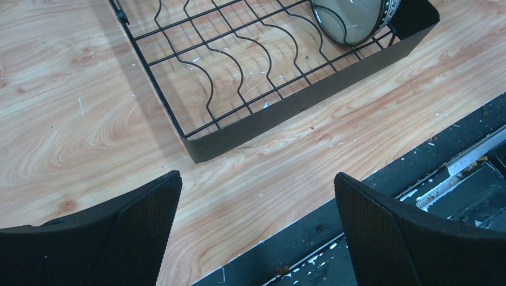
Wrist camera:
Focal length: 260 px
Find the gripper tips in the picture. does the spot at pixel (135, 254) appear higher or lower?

lower

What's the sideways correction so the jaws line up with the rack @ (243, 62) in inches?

0.8 left

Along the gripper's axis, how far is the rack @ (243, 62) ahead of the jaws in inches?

7.4

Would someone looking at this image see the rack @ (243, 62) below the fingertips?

no

